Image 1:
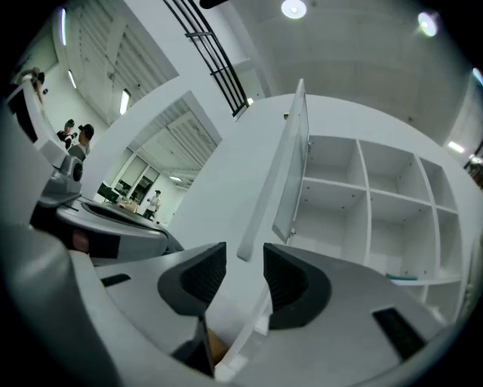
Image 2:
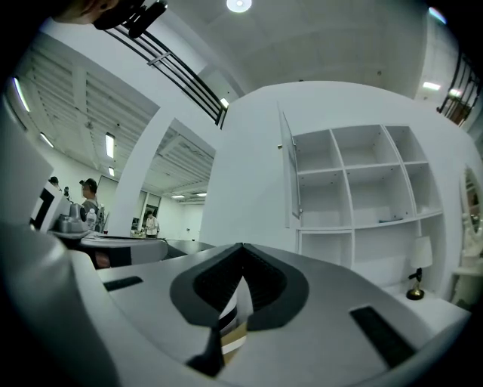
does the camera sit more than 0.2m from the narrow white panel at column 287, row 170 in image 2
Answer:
Yes
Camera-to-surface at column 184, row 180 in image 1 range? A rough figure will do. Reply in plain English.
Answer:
The camera is 5.18m from the surface at column 184, row 180 in image 1.
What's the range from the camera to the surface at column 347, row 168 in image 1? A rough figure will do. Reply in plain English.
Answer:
Somewhere near 0.57m.
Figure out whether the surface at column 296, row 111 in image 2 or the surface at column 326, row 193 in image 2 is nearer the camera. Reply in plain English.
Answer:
The closer one is the surface at column 326, row 193 in image 2.
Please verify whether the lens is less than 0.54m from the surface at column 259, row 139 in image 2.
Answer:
No
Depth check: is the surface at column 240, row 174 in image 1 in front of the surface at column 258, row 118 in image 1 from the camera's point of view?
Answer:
Yes
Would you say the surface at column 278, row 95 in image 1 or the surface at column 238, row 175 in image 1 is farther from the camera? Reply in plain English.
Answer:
My answer is the surface at column 278, row 95 in image 1.
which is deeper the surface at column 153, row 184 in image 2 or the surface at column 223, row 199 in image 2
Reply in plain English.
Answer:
Farther: the surface at column 153, row 184 in image 2
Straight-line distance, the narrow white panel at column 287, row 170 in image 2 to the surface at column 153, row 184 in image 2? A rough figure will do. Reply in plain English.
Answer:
Best guess: 6.26m.
